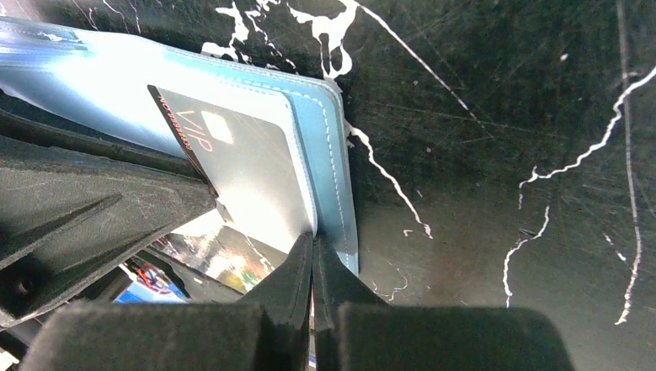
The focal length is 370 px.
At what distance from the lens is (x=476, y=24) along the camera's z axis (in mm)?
67

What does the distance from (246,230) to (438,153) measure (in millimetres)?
114

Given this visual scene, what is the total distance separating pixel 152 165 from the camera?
144 mm

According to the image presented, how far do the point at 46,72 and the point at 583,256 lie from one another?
188mm

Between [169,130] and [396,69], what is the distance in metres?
0.094

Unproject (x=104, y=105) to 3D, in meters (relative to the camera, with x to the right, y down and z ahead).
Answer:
(-0.091, -0.033, 0.146)

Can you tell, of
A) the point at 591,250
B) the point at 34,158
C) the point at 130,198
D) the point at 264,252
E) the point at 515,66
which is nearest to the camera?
the point at 515,66

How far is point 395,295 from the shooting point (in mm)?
159

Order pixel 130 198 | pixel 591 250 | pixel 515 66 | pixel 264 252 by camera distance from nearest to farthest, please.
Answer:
pixel 515 66
pixel 591 250
pixel 130 198
pixel 264 252

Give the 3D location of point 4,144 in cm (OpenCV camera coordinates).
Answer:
(-10.0, -1.3, 10.8)

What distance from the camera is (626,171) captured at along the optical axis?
0.237 feet

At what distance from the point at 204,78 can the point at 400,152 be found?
0.196 ft

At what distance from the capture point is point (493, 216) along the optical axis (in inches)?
3.84

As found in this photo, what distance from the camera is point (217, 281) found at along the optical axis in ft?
0.996

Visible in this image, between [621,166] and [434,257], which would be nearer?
[621,166]

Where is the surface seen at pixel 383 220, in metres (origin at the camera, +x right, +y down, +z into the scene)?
(0.019, 0.012, 0.124)

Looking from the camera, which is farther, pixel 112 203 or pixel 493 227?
pixel 112 203

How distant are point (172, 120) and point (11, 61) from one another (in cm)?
7.0

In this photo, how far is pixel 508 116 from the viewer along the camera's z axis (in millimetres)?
76

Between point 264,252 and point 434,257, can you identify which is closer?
point 434,257

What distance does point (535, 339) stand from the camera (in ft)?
0.103

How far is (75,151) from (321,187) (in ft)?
0.283

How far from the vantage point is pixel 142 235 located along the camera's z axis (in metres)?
0.144
